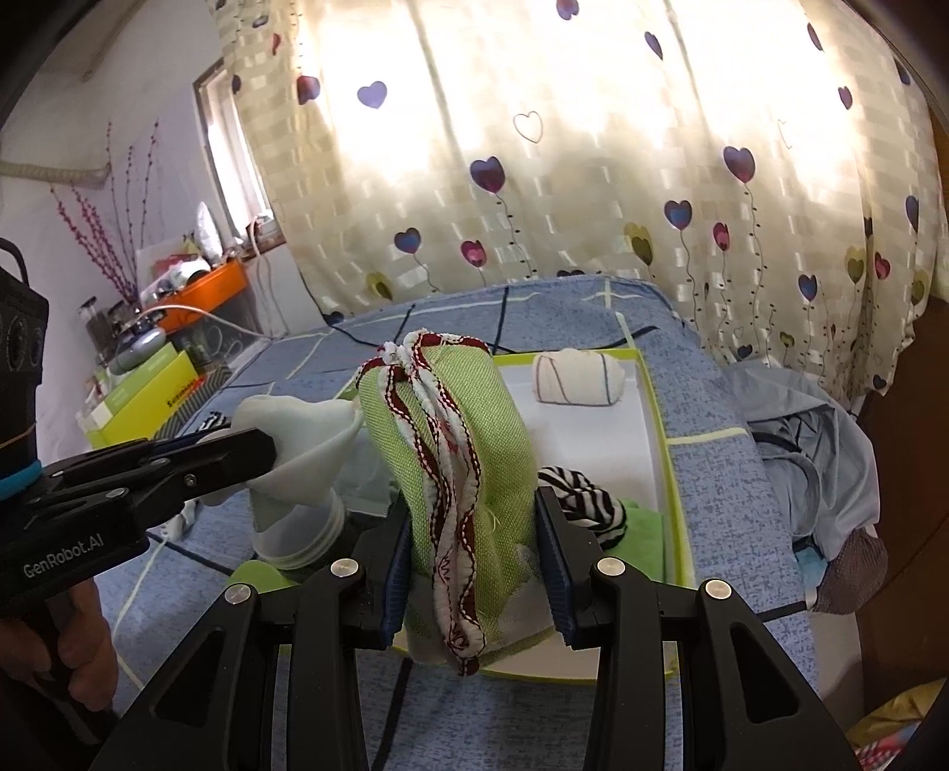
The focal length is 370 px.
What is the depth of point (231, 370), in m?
0.65
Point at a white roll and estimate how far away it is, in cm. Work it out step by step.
Position in the image: (579, 376)
Edges: (532, 374), (625, 380)
Size in pixels = sqrt((625 - 532)**2 + (380 - 374)**2) = 93 px
Physical size ~ 8.1 cm
Depth = focal length * physical size / size in pixels = 370 * 8.1 / 93 = 32.2 cm
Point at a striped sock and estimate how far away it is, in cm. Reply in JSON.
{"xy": [585, 499], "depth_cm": 19.8}
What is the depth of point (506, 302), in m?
0.55
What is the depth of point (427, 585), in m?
0.09
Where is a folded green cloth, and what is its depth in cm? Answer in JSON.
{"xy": [469, 439], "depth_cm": 10.1}
